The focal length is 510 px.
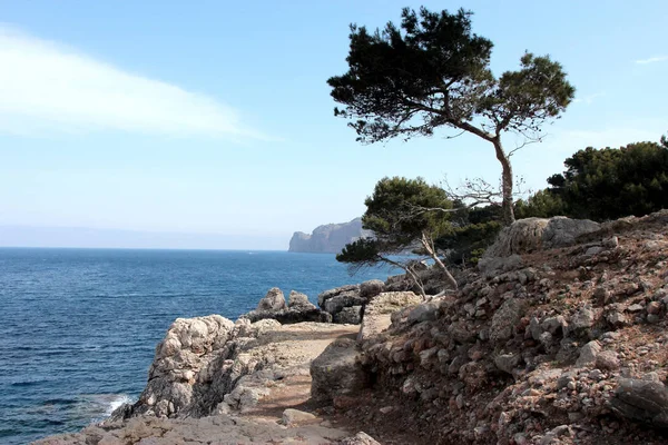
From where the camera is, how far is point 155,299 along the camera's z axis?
2687 inches

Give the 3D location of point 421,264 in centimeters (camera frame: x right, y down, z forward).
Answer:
(566, 270, 3278)

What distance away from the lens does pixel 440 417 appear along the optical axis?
8.02 metres

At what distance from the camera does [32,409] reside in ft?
82.2

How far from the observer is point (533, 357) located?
7418 mm

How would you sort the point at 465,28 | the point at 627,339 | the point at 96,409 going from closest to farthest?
the point at 627,339 → the point at 465,28 → the point at 96,409

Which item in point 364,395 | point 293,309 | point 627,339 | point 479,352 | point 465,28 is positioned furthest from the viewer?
point 293,309

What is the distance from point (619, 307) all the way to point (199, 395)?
47.2 ft

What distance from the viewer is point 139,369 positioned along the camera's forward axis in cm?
3312

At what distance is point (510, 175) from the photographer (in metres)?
16.0

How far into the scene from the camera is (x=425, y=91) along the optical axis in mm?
16422

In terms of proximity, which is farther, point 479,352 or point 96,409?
point 96,409

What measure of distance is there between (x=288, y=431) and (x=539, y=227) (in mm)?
7242

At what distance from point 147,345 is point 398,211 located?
26826 millimetres

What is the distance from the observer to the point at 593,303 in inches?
306

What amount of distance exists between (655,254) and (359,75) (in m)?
10.8

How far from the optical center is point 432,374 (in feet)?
29.6

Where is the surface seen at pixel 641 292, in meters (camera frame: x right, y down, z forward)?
(4.59, 1.04, 7.56)

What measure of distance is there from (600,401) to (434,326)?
14.8ft

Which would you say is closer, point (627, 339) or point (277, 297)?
point (627, 339)

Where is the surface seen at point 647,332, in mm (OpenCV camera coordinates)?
(4166, 1458, 6730)

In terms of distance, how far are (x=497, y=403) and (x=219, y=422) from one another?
466cm
